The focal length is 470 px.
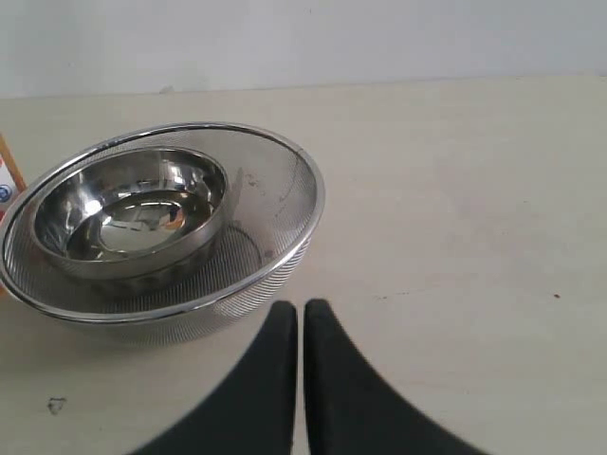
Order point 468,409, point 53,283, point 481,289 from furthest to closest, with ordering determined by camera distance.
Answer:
point 481,289
point 53,283
point 468,409

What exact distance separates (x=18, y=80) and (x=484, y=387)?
0.709 metres

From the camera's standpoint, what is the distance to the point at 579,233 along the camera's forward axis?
387mm

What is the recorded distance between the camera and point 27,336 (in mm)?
333

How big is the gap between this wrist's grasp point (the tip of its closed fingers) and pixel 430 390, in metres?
0.197

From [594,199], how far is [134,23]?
569mm

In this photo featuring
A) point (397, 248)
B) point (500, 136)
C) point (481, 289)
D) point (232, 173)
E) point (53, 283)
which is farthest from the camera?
point (500, 136)

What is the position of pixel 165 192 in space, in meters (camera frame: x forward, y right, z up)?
(0.388, -0.113, 0.012)

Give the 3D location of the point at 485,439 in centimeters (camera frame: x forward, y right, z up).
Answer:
(25.8, 10.0, -12.7)

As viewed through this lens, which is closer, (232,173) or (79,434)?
(79,434)

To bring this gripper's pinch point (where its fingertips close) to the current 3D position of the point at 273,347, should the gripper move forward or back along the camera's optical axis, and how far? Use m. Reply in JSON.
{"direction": "back", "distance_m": 0.029}

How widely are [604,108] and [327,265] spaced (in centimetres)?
42.2

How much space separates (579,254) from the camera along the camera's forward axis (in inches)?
14.45

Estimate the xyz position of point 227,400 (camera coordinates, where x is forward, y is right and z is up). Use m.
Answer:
(0.073, -0.012, -0.030)

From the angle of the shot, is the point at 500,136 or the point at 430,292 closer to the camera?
the point at 430,292

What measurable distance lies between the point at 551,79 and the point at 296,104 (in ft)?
1.139

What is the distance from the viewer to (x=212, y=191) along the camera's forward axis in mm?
367

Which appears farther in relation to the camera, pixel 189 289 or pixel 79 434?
pixel 189 289

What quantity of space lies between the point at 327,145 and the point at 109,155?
9.35 inches

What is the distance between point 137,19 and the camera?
61.4 centimetres

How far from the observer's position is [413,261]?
14.62 inches

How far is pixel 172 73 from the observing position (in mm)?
661

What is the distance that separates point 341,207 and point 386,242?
0.204 ft

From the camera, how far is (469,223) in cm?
40.5

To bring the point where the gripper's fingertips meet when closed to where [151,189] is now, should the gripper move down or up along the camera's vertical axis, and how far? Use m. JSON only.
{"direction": "up", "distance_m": 0.047}

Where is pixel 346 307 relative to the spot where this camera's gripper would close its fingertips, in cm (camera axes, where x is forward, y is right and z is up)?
(21.7, 3.3, -4.0)

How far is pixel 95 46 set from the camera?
63.9cm
